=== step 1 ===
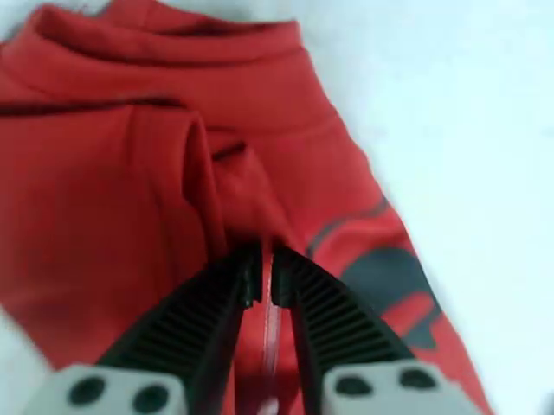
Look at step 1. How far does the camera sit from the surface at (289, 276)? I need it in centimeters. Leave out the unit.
11.7
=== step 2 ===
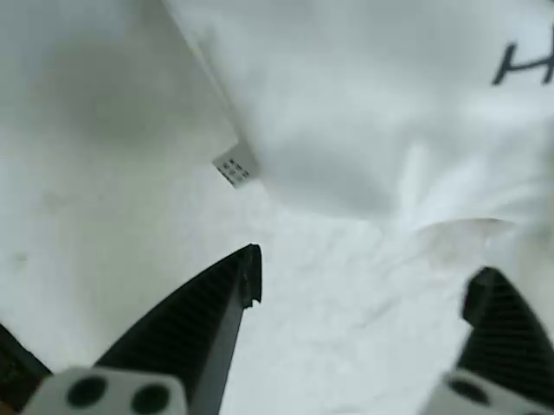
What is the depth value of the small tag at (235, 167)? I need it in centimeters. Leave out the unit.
16.5
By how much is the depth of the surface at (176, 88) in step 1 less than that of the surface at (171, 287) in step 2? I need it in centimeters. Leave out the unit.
7.2
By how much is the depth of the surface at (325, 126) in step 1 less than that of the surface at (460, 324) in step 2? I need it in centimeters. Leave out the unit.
6.8
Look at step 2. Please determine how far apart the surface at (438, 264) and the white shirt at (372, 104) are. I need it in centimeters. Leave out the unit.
8.4
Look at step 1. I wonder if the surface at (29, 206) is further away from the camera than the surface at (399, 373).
yes
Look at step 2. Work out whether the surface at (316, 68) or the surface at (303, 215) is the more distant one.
surface at (303, 215)
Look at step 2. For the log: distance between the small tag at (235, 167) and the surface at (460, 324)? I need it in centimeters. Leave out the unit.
13.9
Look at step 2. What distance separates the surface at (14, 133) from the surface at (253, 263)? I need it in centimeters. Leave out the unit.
11.6
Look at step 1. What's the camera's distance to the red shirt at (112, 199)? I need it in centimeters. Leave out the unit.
12.7
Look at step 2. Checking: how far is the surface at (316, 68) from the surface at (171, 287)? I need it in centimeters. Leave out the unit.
12.3
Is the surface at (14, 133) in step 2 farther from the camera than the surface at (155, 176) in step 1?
yes
